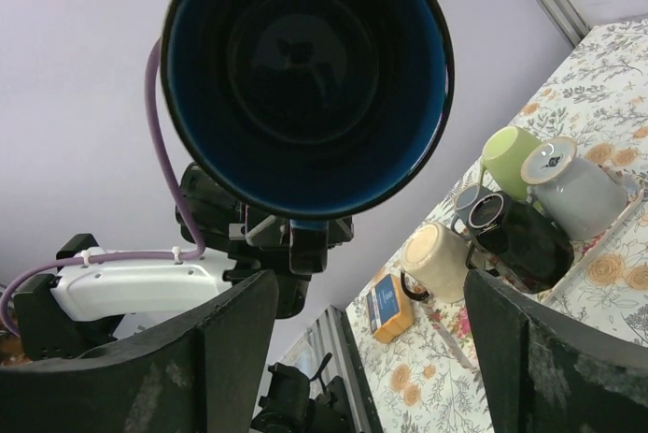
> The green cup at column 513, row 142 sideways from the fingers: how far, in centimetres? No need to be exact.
right by 18
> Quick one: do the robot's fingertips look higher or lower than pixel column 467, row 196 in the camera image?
lower
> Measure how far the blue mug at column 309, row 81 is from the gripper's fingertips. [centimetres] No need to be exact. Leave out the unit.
9
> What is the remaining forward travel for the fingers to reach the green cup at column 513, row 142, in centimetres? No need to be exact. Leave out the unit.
33
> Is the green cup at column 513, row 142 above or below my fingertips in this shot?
above
